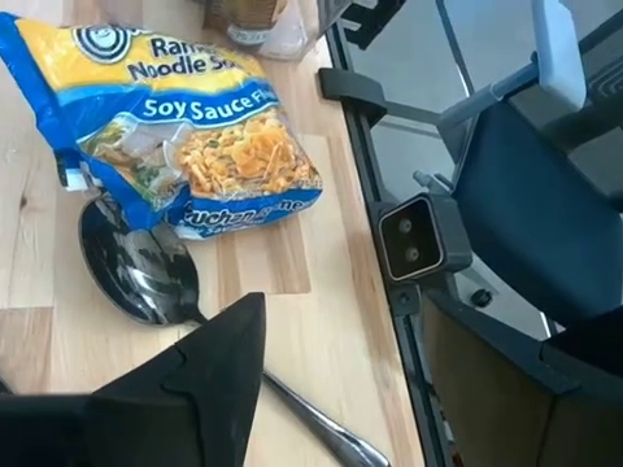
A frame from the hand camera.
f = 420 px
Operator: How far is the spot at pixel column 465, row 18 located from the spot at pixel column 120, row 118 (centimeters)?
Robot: 271.2 cm.
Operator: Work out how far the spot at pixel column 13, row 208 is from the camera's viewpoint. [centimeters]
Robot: 18.9 cm.
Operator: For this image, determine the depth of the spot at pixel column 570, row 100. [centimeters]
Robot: 72.9 cm.
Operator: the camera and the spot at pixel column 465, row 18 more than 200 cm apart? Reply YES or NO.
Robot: YES.
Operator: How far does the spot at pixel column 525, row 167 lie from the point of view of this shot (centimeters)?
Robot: 100.9 cm.
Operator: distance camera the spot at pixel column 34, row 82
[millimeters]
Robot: 175 mm.
